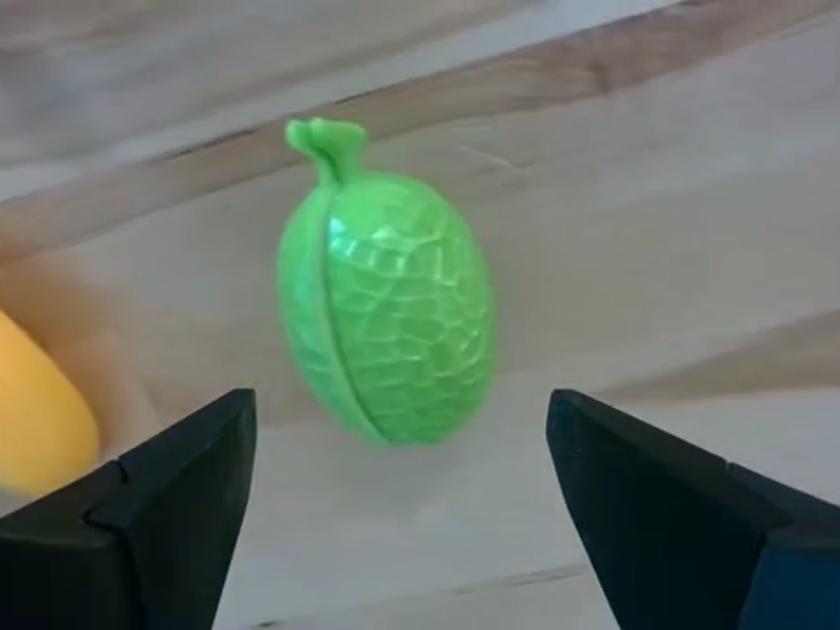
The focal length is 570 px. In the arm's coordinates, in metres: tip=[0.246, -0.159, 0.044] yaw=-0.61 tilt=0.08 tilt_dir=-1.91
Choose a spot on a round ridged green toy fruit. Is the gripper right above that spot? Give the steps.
Round ridged green toy fruit: at (384, 289)
Going straight down, the gripper lands at: (404, 359)
Gap right in the picture ~ -0.004 m
Gap up in the picture ~ 0.017 m
Picture right, in the arm's axes = (cos(yaw), sin(yaw)) = (cos(-0.61), sin(-0.61)) = (0.820, -0.573)
Picture up, in the arm's axes = (-sin(yaw), cos(yaw)) = (0.573, 0.820)
Move = gap right * picture right + gap up * picture up = -0.004 * (0.820, -0.573) + 0.017 * (0.573, 0.820) = (0.006, 0.016) m
New position = tip + move = (0.246, -0.159) + (0.006, 0.016) = (0.252, -0.143) m
Length of the move = sqrt(0.006**2 + 0.016**2) = 0.017 m
Lined up (within 0.02 m)? 0.017 < 0.02, so yes
